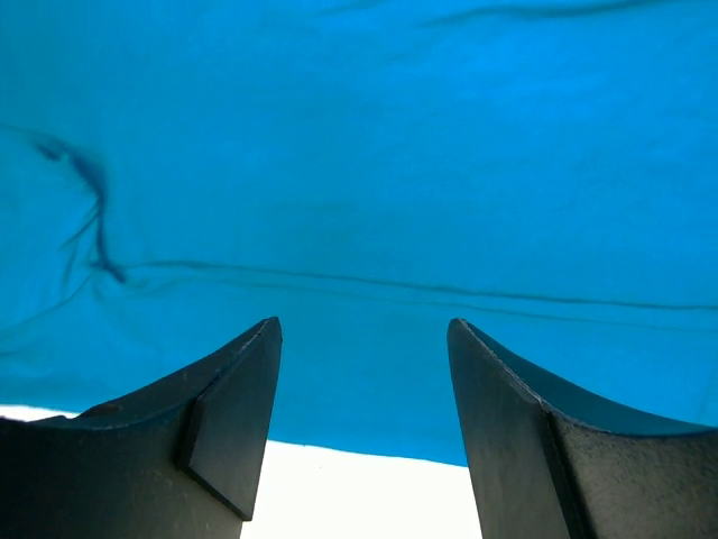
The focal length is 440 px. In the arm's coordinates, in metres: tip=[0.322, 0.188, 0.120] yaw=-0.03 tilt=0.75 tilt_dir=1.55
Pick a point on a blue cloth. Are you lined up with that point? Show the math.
Blue cloth: pixel (365, 171)
Going straight down, the gripper lands at: (366, 283)
Error right in the picture ≈ -0.001 m
Error up in the picture ≈ 0.064 m
Picture right, in the arm's axes = (cos(yaw), sin(yaw)) = (cos(-0.03), sin(-0.03)) = (1.000, -0.030)
Picture up, in the arm's axes = (-sin(yaw), cos(yaw)) = (0.030, 1.000)
Move = error right × picture right + error up × picture up = -0.001 × (1.000, -0.030) + 0.064 × (0.030, 1.000) = (0.001, 0.064) m
New position = tip + move = (0.322, 0.188) + (0.001, 0.064) = (0.323, 0.252) m
Length of the move = √(0.001² + 0.064²) = 0.064 m
Lined up (within 0.02 m)? 0.064 ≥ 0.02, so no
